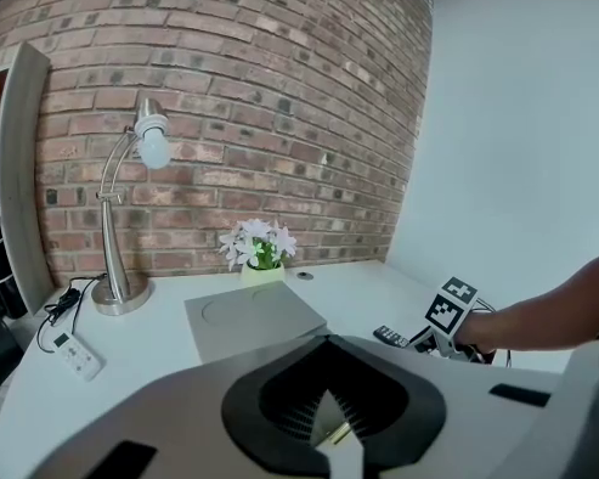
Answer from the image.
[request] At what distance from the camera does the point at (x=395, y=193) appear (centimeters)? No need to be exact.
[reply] Its depth is about 82 cm.
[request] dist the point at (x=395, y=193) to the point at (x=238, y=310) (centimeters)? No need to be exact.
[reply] About 84 cm apart.
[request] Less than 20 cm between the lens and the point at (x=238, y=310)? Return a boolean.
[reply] false
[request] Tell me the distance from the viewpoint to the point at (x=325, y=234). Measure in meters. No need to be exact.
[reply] Depth: 0.70 m.
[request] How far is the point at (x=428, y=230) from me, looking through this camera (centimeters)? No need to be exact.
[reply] Roughly 75 cm from the viewpoint.
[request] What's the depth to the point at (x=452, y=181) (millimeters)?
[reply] Roughly 638 mm from the viewpoint.
